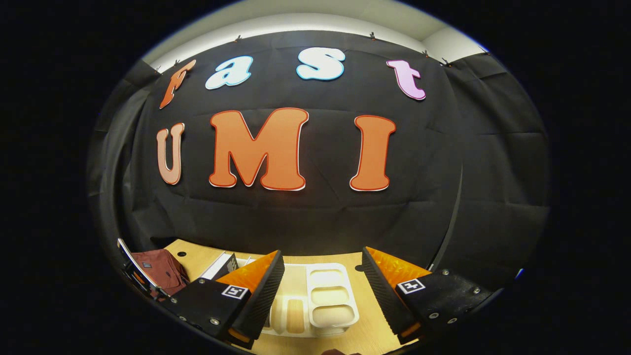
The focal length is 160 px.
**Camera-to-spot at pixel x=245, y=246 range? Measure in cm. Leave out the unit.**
64.2

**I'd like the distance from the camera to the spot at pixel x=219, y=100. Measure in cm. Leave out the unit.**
48.6

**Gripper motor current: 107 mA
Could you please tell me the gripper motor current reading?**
It is 107 mA.

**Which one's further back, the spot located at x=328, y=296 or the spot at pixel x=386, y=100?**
spot at pixel x=386, y=100

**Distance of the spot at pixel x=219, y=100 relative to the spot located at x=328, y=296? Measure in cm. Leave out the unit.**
81.9

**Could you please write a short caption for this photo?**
A fisheye view of an open gripper over a work surface, facing a black curtain decorated with colourful letters.

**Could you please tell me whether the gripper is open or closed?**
The gripper is open, with a clear gap between its two jaws.

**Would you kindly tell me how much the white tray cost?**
I'm sorry, but I can't tell the tray's price from a photo.

